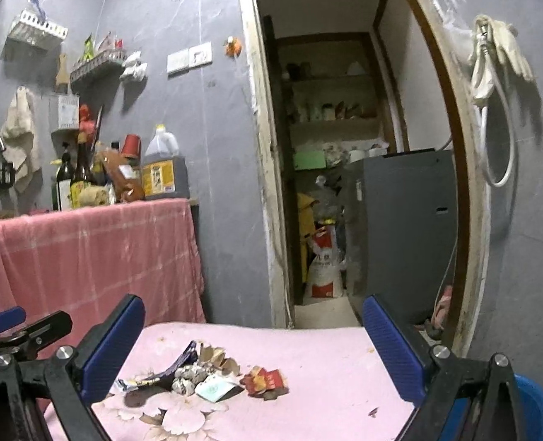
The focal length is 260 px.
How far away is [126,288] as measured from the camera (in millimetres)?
421

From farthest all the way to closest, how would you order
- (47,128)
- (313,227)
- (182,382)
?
(313,227)
(47,128)
(182,382)

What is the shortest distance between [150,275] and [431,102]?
1526 mm

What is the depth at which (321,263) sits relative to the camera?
164.3 cm

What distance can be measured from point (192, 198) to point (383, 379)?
28.05 inches

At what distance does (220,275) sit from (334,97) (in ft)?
5.75

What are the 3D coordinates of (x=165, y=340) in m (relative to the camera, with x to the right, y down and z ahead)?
(-0.177, 0.205, 0.368)

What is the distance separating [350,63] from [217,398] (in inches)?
91.29

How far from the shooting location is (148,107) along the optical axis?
0.77 meters

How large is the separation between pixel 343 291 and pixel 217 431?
63.50 inches

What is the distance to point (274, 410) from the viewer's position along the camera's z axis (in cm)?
22.5

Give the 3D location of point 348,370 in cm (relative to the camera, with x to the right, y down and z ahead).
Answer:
(10.5, 19.4, 28.0)

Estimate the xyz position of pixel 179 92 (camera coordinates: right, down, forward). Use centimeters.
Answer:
(-30.3, -44.0, 74.7)

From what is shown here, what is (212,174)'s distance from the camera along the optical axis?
76.3cm

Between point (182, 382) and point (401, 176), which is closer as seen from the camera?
point (182, 382)

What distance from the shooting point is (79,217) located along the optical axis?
32.3cm

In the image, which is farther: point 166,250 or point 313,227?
point 313,227

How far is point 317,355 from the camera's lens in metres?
0.33

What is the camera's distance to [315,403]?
0.23 meters

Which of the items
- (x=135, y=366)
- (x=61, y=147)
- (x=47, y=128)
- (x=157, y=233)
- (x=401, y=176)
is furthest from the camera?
(x=401, y=176)

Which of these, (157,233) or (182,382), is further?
(157,233)

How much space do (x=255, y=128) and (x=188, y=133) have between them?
0.726ft

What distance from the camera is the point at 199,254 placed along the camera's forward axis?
28.82 inches
